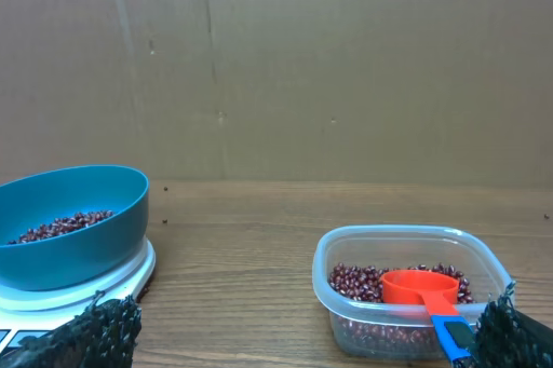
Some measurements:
forward gripper travel left to the blue bowl @ (53,262) = 16 centimeters.
sideways move to the blue bowl @ (53,262) = 22 centimeters to the left.
